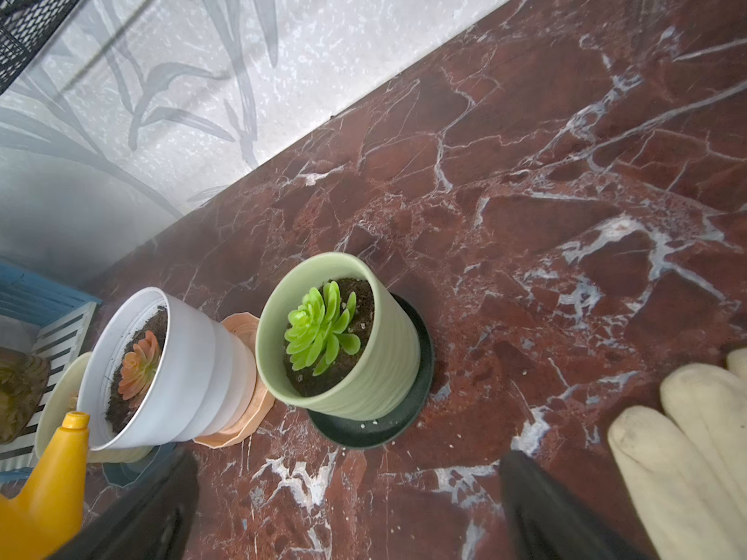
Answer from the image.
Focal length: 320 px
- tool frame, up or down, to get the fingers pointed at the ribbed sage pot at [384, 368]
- The gripper should go down.
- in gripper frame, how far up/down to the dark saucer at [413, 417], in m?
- It's 0.101 m down.
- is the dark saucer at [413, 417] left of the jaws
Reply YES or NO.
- NO
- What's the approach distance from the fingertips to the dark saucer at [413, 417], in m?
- That'd be 0.105 m.
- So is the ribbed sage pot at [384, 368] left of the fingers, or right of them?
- Right, no doubt.
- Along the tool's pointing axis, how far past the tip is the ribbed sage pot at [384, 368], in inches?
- That'd be 3.8 in.
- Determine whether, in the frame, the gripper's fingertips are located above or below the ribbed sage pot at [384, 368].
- In the frame, the gripper's fingertips are below the ribbed sage pot at [384, 368].
